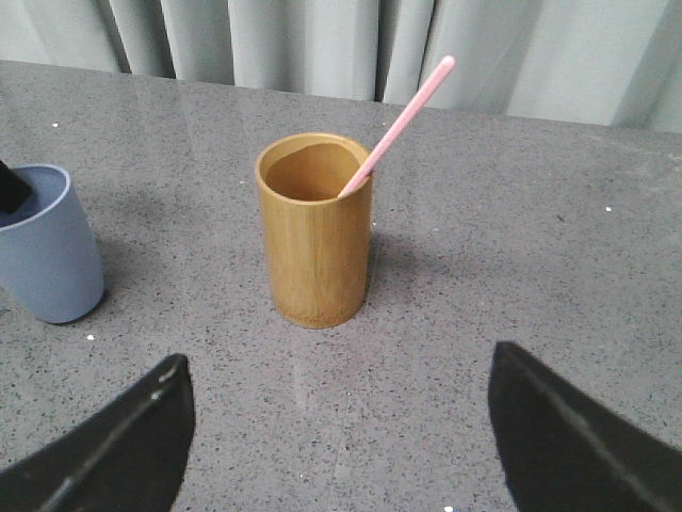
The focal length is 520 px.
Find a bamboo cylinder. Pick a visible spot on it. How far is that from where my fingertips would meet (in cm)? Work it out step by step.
Where the fingertips would meet: pixel (351, 387), depth ≈ 11.7 cm
Bamboo cylinder: pixel (315, 234), depth ≈ 33.7 cm
Ahead = object depth - fingertip depth = 33.7 - 11.7 = 22.0 cm
Right of the fingertips ≈ -1.7 cm
Down from the fingertips ≈ -3.8 cm
Total distance = √(ahead² + right² + down²) = √(22.0² + (-1.7)² + (-3.8)²) = 22.4 cm
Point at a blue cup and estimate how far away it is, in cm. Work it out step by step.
Position in the image: (50, 264)
Opposite edges: (52, 165), (52, 322)
Size in the image = 322 - 165 = 157 px
Real size ≈ 11.7 cm
Depth = focal length · real size / size in the image = 520 · 11.7 / 157 = 38.8 cm
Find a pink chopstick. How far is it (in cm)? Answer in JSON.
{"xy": [443, 68], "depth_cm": 28.0}
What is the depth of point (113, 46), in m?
0.712
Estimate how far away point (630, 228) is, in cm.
50.6
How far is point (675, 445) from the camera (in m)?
0.348
